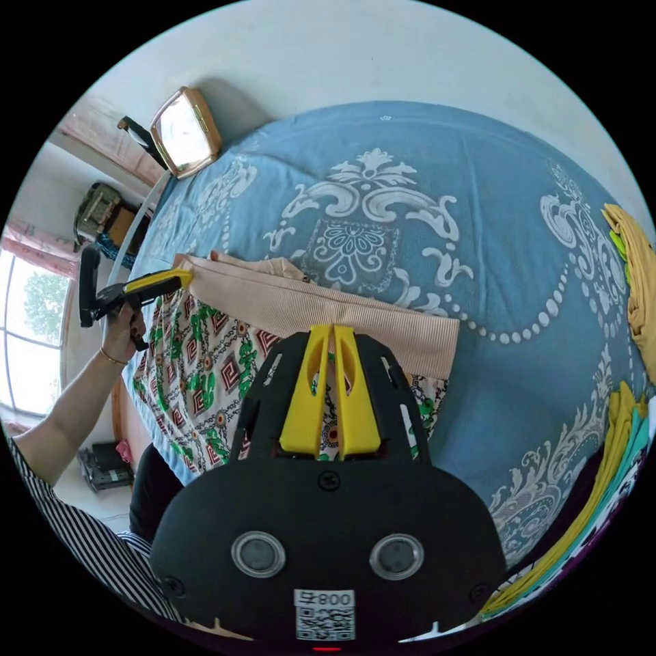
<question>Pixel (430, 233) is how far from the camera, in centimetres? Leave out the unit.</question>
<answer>20.1</answer>
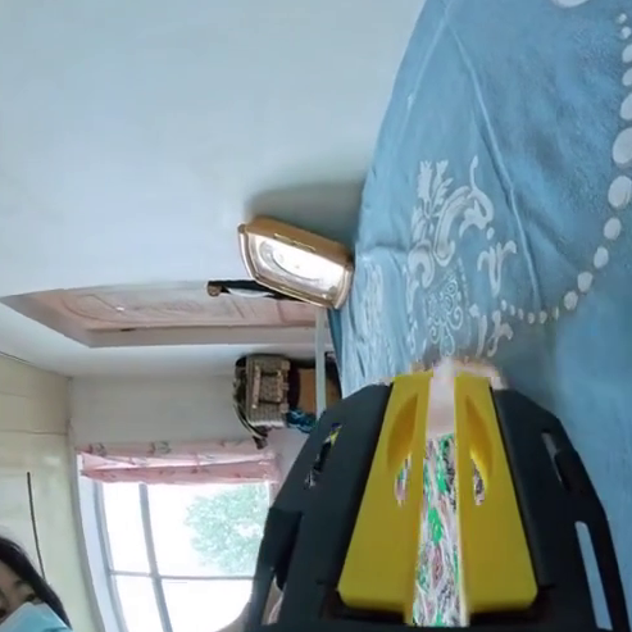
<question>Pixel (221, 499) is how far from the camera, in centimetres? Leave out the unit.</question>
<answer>358.6</answer>
